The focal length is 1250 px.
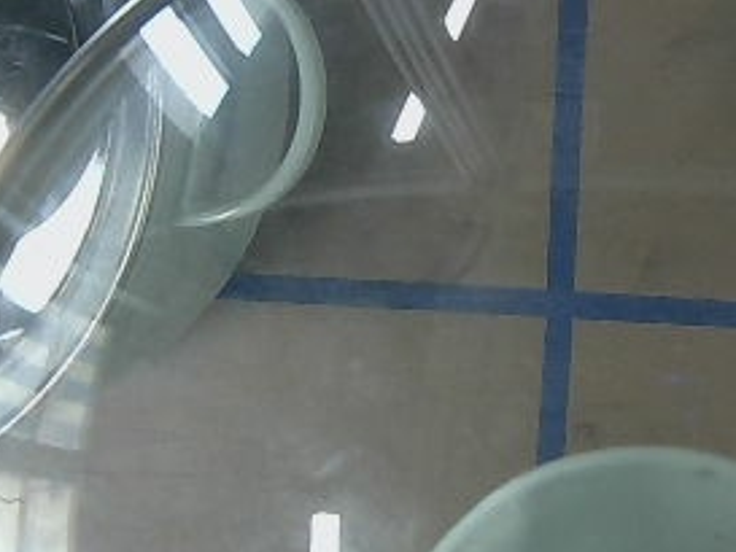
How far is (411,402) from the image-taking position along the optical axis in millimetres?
391

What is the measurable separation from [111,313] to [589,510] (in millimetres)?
134

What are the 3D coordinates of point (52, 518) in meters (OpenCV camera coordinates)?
(-0.062, 0.048, 0.262)

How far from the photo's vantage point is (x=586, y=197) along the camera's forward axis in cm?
37.1

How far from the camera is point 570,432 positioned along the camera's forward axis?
1.358 ft

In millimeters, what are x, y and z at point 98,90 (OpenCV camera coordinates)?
(-43, -30, 211)

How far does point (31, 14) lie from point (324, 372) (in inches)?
5.97

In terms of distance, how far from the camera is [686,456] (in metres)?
0.15

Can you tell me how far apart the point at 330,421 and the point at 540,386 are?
0.07 meters

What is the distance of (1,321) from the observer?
0.22 metres

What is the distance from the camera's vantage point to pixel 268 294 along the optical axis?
36.4cm

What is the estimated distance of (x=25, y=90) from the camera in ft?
1.38

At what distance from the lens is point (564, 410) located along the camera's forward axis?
41.5 cm

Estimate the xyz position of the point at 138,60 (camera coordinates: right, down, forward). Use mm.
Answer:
(-37, -35, 211)

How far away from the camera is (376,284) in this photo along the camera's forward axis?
378mm

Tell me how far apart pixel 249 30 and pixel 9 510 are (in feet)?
0.32
